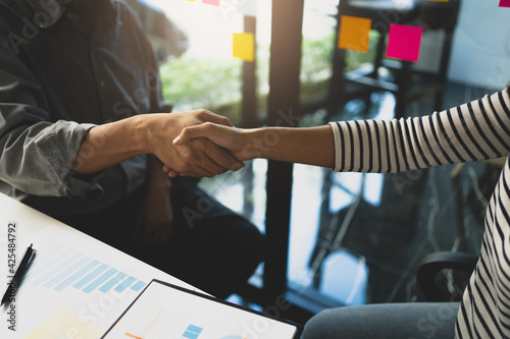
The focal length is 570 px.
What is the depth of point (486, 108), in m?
1.020
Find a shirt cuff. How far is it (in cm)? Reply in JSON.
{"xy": [65, 158], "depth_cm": 111.1}
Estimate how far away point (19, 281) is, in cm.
94.1
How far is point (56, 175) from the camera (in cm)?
110.9
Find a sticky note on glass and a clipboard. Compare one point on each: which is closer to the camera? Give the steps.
Sticky note on glass: pixel (404, 42), depth ~ 116.5 cm
Clipboard: pixel (195, 318), depth ~ 88.2 cm
Depths: 88.2 < 116.5
Closer to the camera: clipboard
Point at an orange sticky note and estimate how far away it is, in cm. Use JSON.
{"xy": [355, 33], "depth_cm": 119.1}
